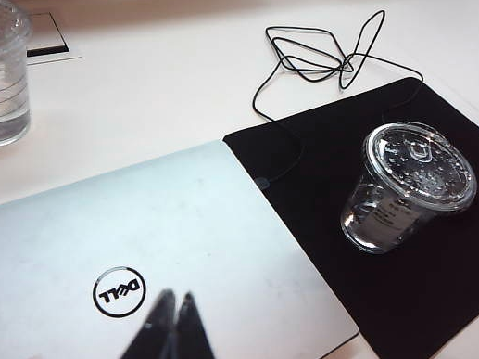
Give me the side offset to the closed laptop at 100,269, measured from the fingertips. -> left: 89 mm
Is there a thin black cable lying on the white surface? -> Yes, there is.
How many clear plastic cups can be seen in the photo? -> There are two clear plastic cups.
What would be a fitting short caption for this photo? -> Tabletop with computer and drinks cups
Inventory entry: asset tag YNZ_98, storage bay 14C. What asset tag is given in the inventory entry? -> The asset tag is YNZ_98.
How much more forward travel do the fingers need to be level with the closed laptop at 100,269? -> 183 mm
